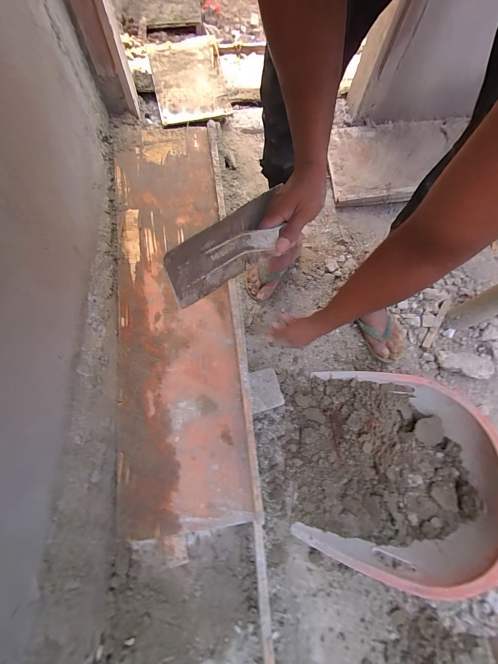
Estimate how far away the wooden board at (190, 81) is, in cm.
86.6
